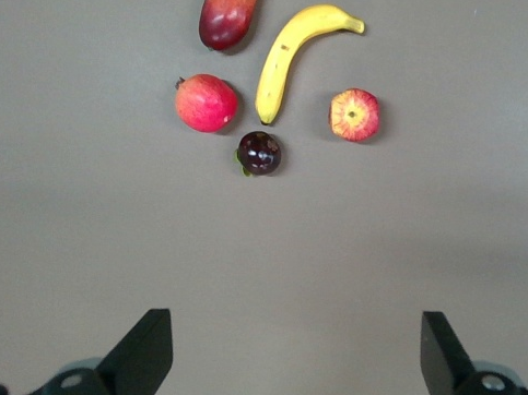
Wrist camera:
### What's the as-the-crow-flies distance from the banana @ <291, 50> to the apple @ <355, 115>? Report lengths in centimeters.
about 12.6 centimeters

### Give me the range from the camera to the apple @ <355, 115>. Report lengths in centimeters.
about 53.6 centimeters

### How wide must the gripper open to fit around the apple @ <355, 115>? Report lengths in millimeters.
about 64 millimeters

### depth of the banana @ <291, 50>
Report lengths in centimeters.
about 56.5 centimeters

